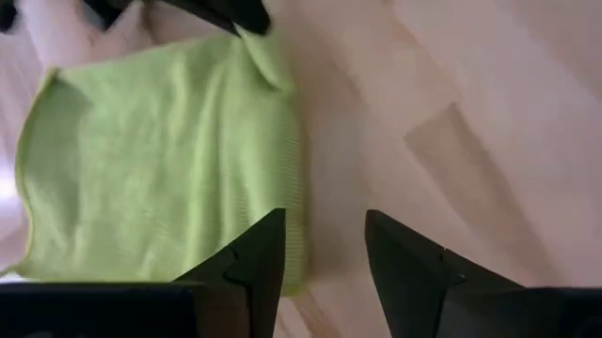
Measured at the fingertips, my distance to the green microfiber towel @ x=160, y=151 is 13.4 centimetres.
